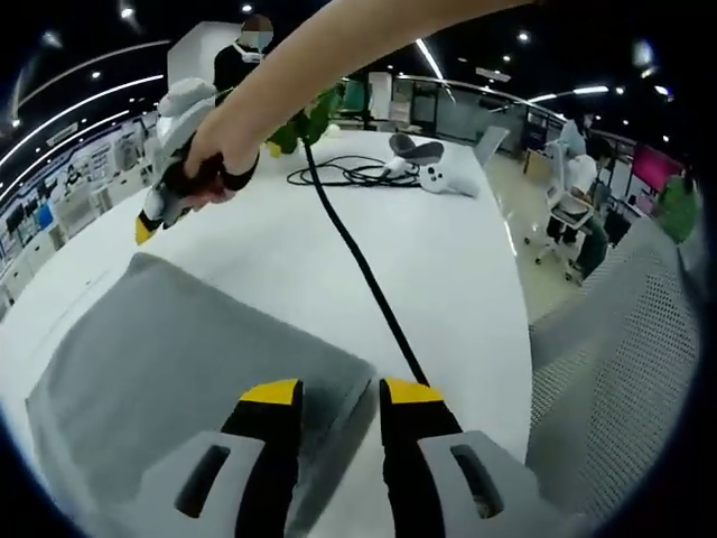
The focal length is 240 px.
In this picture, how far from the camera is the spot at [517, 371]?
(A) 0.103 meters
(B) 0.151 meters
B

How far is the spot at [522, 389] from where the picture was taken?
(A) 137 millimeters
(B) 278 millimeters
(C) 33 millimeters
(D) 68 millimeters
A

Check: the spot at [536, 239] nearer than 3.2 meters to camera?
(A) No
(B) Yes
B

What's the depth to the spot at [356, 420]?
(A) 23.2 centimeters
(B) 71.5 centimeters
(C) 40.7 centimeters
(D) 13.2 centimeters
D

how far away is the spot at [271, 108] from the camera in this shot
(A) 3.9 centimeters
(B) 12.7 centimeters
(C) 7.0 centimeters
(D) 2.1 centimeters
B

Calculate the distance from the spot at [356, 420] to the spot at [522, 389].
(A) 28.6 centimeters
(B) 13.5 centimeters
B

